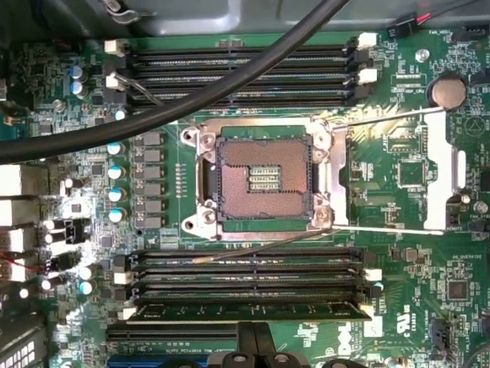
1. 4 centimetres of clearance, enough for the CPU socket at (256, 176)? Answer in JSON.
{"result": false}
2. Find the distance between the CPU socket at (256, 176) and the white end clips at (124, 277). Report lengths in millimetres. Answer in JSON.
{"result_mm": 100}
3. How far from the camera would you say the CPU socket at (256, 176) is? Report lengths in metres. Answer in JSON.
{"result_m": 0.210}
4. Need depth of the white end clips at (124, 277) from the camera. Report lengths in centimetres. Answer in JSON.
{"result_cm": 19.4}
